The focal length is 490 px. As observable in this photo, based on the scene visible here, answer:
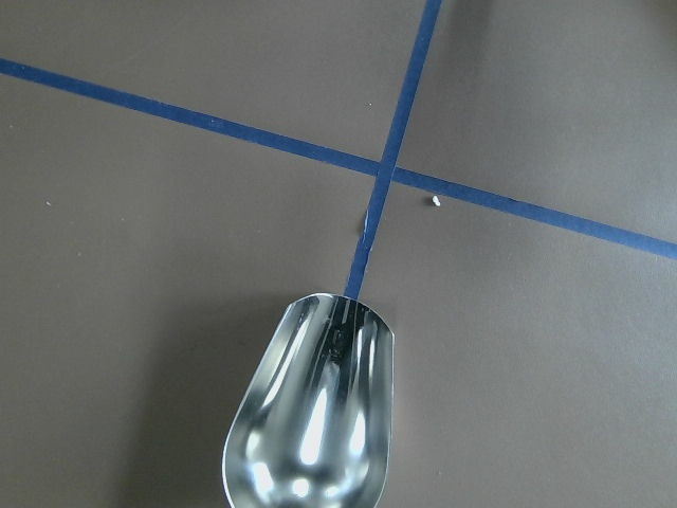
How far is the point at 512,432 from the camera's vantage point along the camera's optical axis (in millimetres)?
323

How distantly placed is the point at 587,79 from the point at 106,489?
0.423m

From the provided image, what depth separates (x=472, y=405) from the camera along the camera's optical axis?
32.3cm

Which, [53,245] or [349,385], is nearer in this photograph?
[349,385]

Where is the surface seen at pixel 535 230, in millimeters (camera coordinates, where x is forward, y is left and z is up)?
(327, -131, 15)

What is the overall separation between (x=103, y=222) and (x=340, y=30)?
0.678ft

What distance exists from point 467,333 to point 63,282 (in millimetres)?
272

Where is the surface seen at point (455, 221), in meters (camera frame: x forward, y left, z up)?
(0.327, -0.077, 0.021)

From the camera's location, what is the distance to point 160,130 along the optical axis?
0.331 meters

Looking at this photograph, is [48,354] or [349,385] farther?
[48,354]

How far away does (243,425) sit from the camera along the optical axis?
11.50 inches

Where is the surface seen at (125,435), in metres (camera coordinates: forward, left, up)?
(0.324, 0.142, -0.121)

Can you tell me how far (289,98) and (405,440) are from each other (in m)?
0.241

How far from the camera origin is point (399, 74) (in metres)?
0.331

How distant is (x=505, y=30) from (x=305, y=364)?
260 millimetres

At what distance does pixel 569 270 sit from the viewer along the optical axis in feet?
1.069

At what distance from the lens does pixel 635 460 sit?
1.055 feet

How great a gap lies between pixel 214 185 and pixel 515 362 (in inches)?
9.18

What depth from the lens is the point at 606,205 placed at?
327 millimetres

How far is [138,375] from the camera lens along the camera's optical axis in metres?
0.325
